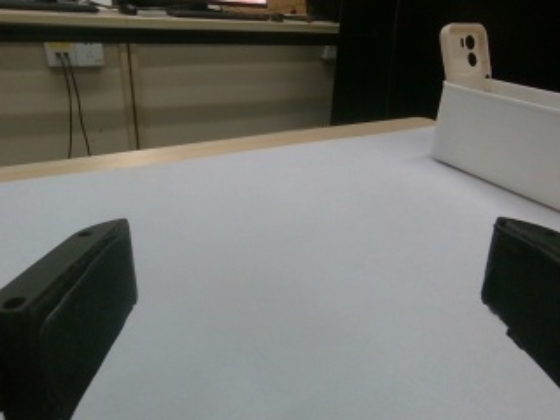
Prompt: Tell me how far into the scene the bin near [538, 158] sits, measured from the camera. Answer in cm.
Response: approximately 38 cm

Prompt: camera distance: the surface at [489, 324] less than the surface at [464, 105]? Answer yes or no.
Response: yes

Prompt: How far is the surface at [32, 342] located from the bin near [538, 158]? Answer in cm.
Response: approximately 45 cm

